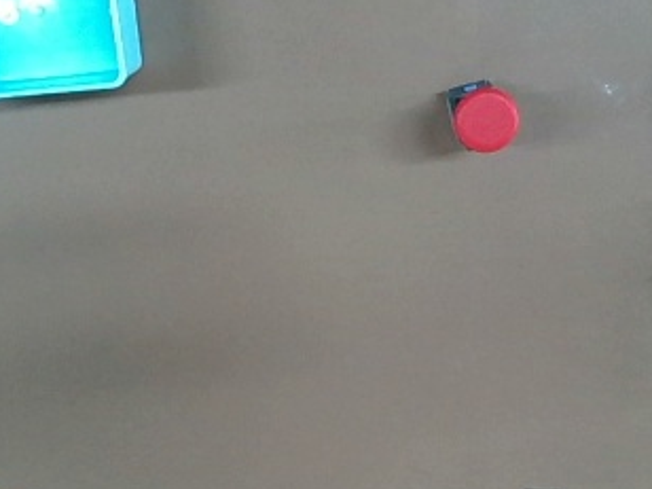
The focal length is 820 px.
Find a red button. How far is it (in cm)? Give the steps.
Location: (487, 119)
Edge pixels: (454, 119), (519, 119)
Size in the image = 519 − 454 = 65 px
Real size ≈ 3.9 cm
Depth = focal length × real size ÷ size in the image = 820 × 3.9 ÷ 65 = 49.2 cm
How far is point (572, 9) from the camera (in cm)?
54.6
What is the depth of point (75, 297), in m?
0.589
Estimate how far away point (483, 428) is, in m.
0.603
